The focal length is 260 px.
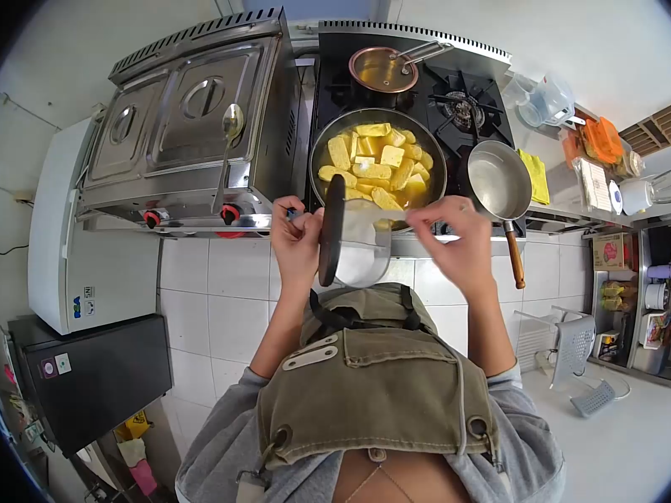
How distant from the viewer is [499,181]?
1.859ft

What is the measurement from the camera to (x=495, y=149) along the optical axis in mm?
537

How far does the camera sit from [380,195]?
526 mm

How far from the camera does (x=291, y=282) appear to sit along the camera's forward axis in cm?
32.1

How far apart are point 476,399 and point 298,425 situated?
17.0 centimetres

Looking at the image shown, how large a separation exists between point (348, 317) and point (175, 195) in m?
0.560

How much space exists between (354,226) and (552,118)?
0.882 metres

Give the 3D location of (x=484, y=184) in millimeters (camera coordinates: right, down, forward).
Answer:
(386, -174, 571)

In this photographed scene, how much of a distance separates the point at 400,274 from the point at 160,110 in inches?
51.64

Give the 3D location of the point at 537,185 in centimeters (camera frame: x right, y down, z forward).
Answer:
(65.6, -21.7, 62.8)

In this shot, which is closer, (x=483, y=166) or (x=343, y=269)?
(x=343, y=269)

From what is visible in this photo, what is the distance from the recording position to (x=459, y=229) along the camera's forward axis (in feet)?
0.764

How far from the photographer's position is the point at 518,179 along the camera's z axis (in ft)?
1.717

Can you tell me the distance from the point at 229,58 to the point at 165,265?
1.421 meters

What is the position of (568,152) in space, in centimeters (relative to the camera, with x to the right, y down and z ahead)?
(110.3, -47.7, 77.4)

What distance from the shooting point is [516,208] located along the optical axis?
0.537 metres

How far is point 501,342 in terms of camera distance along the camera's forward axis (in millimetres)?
280

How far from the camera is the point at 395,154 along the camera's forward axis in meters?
0.536

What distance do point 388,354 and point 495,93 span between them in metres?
0.865
